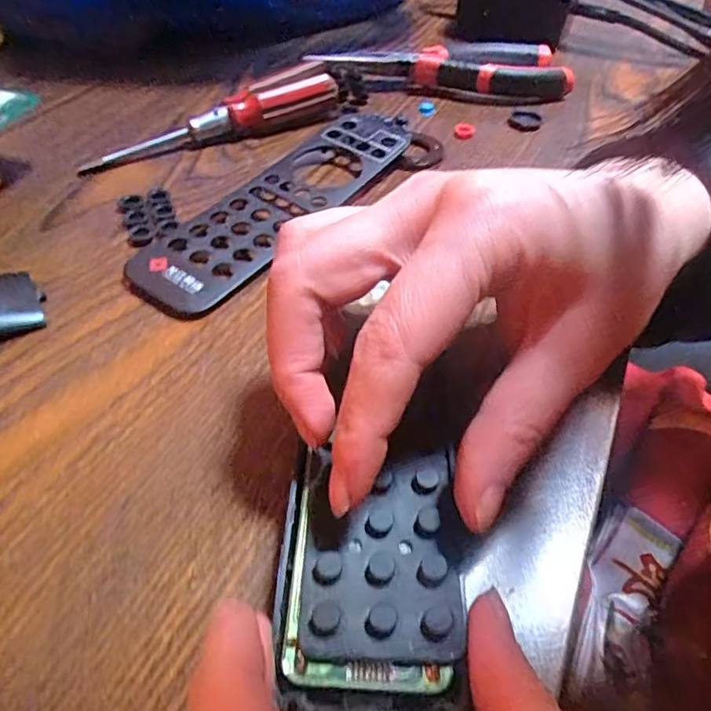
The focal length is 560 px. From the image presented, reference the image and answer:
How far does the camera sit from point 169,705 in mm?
131

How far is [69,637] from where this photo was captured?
5.47 inches

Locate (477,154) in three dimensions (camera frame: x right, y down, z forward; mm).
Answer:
(65, -108, 300)

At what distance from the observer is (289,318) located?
138 millimetres

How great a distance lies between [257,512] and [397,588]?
0.05 metres

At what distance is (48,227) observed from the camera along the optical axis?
0.24 metres

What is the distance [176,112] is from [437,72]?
0.501 ft

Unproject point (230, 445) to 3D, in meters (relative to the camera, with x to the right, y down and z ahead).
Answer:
(-0.039, 0.028, 0.177)

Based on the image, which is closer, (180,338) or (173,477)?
(173,477)

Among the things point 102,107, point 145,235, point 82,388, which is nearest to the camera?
point 82,388

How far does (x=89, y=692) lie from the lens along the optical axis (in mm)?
132

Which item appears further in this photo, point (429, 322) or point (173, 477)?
point (173, 477)

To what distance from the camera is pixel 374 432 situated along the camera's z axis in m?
0.13

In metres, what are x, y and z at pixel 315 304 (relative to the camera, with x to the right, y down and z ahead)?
(-0.010, -0.013, 0.139)

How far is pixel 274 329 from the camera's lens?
0.14 meters

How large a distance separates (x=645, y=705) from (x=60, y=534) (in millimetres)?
248

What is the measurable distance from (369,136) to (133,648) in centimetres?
24.3

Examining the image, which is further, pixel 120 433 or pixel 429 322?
pixel 120 433

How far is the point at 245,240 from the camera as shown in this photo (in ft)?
0.78

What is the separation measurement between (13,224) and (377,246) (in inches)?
7.40

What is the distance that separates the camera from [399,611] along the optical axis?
0.13 meters

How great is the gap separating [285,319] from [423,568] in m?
0.07

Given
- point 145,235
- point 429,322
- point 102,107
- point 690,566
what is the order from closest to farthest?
point 429,322 → point 145,235 → point 690,566 → point 102,107
